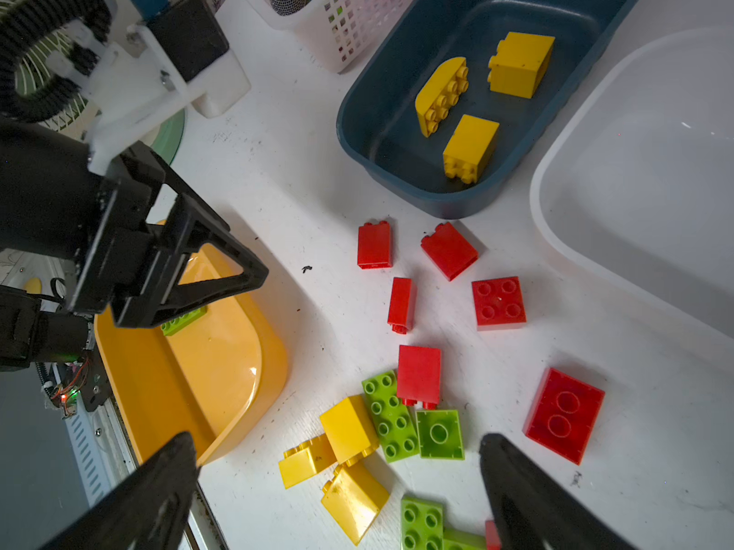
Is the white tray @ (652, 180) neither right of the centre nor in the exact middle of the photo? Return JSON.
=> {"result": "no"}
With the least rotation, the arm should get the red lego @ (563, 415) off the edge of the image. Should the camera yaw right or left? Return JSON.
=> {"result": "left"}
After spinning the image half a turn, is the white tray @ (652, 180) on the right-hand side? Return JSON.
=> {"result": "no"}
